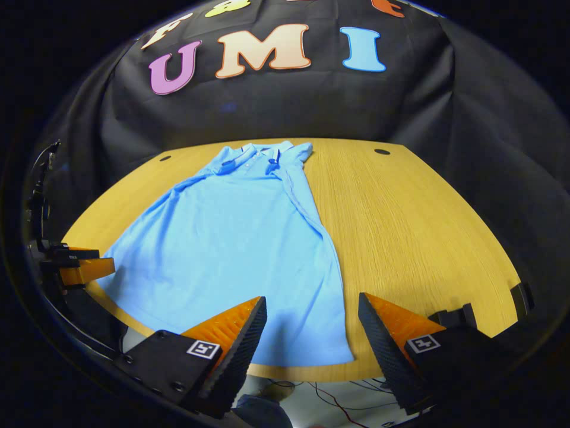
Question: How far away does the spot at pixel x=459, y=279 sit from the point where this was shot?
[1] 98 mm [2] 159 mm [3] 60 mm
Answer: 2

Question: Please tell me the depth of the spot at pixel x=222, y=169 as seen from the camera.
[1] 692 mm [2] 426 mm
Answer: 2

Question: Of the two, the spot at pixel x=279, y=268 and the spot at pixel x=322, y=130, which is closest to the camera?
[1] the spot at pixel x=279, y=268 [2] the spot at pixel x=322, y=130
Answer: 1

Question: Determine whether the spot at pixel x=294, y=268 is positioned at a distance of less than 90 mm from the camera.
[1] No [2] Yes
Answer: 1

